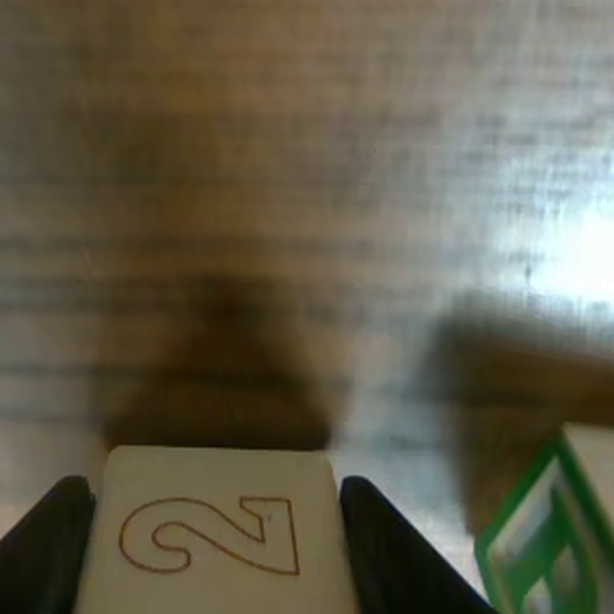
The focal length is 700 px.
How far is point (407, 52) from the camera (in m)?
0.07
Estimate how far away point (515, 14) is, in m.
0.07
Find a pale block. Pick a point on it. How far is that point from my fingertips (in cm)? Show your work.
Where the fingertips would meet: at (208, 512), depth ≈ 9.5 cm
Pale block: at (219, 567), depth ≈ 7.6 cm
Forward = object depth - fingertip depth = 7.6 - 9.5 = -1.9 cm
Right of the fingertips ≈ 0.1 cm
Down from the fingertips ≈ -0.1 cm
Straight-line distance = √(forward² + right² + down²) = √((-1.9)² + 0.1² + (-0.1)²) = 1.9 cm
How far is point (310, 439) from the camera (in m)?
0.10
